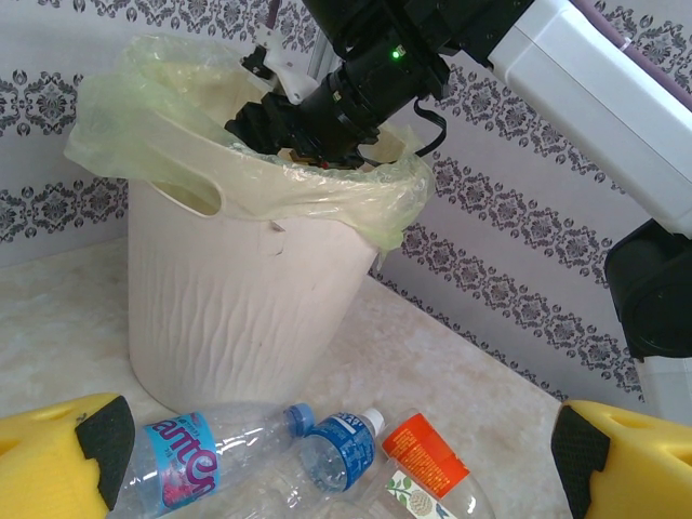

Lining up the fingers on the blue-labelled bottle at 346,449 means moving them 0.5cm to the right and 25.6cm down.
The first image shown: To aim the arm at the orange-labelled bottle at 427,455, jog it 8.6cm to the right and 28.7cm down.
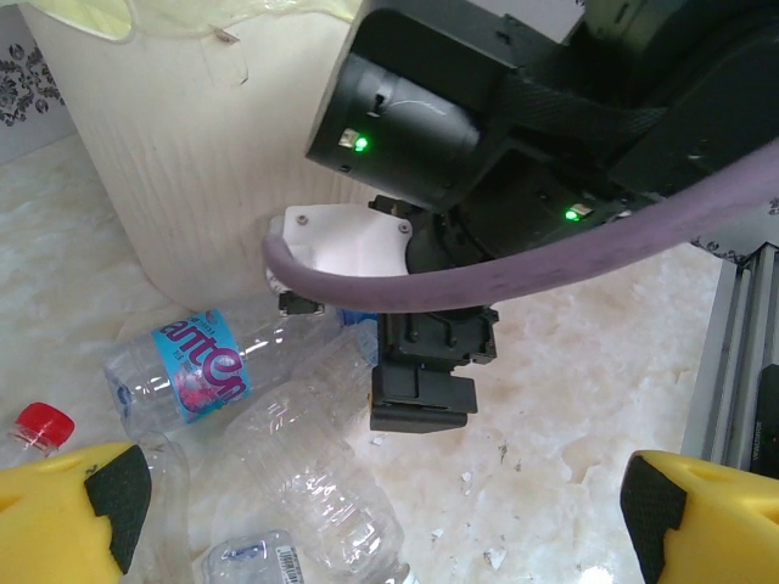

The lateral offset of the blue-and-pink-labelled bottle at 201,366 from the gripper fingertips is 12.1cm to the left.
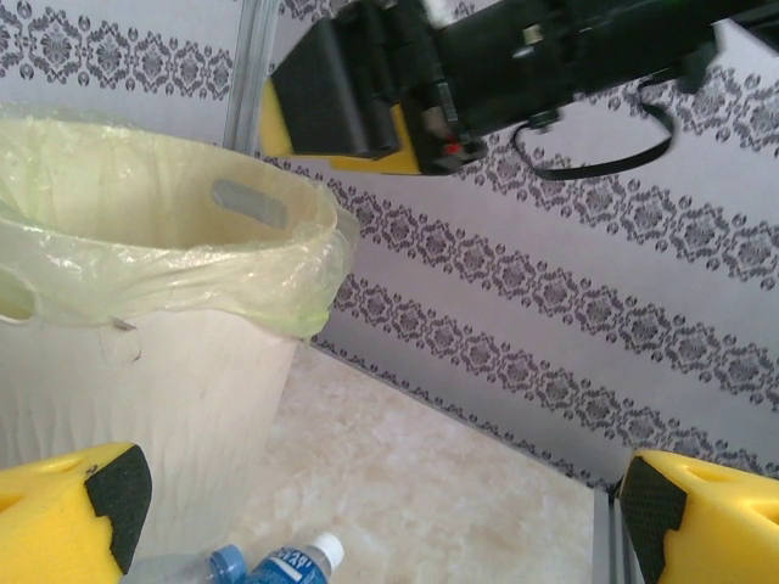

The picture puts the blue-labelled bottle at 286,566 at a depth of 35.1cm.
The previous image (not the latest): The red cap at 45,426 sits 30.1cm from the gripper's fingertips.
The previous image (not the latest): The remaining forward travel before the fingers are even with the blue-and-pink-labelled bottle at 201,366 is 19.3cm.
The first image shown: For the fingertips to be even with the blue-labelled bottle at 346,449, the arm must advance 20.9cm.
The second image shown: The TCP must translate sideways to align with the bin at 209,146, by 9.9cm to the left.
